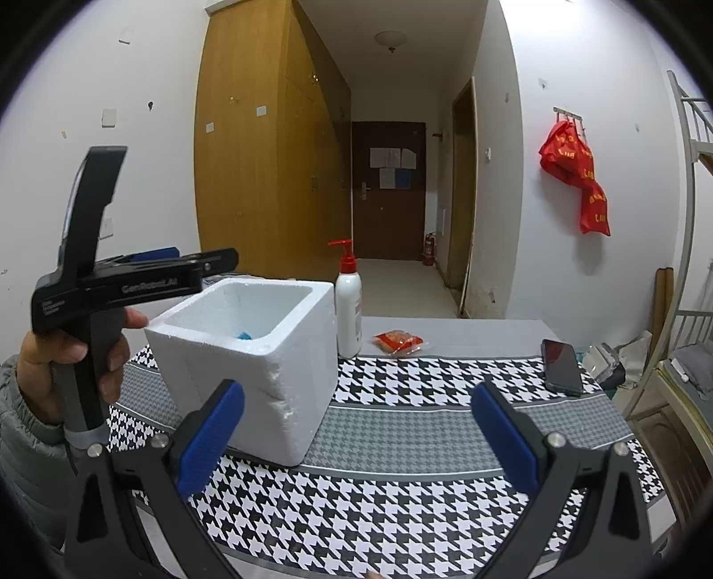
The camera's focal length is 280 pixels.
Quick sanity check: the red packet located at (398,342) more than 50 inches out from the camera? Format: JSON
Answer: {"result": false}
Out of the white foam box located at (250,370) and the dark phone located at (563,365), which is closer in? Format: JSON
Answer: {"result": "white foam box"}
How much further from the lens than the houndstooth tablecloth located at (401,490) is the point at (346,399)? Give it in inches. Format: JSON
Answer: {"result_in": 5.5}
